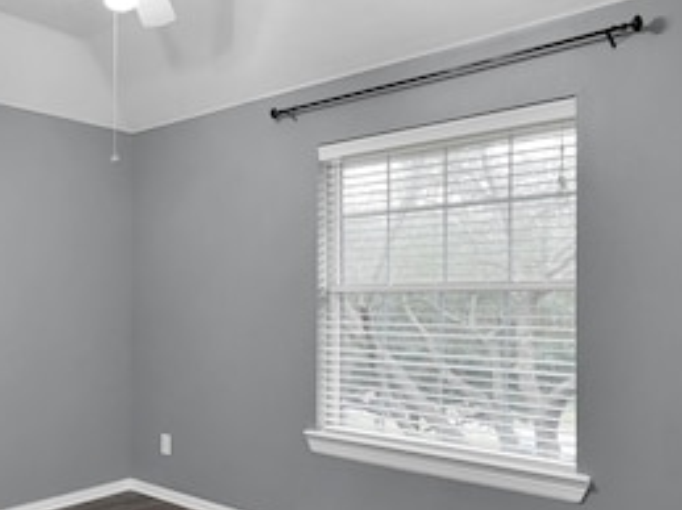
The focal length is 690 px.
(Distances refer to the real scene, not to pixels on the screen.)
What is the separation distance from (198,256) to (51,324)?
3.27 feet

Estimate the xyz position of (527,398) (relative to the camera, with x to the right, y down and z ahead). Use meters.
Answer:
(0.74, 0.62, 3.15)

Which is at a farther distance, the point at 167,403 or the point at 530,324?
the point at 167,403

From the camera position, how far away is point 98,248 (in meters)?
4.26

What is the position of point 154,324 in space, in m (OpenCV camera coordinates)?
(-1.22, 0.46, 4.34)

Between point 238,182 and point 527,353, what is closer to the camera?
point 527,353

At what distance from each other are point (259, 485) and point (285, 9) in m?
2.51

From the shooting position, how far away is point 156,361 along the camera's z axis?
4.30 meters

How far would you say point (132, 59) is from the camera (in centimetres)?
398

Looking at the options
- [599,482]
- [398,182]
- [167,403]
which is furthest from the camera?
[167,403]

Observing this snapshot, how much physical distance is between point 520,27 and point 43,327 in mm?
2904

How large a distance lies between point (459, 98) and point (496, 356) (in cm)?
115

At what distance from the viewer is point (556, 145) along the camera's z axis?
3.17 m

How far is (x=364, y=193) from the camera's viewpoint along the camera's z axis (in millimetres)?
3688

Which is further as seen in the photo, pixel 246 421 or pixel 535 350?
pixel 246 421

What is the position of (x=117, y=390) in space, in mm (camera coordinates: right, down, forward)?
(-1472, 897, 4307)

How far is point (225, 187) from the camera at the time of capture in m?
4.09

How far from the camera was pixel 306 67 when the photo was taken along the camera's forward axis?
147 inches

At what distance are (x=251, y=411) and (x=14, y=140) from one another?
2.09 metres

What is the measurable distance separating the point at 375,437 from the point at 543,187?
1365 mm

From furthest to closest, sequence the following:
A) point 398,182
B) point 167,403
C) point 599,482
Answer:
point 167,403 → point 398,182 → point 599,482

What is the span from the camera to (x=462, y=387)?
3.31m

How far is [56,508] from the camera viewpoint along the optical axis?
3.81m
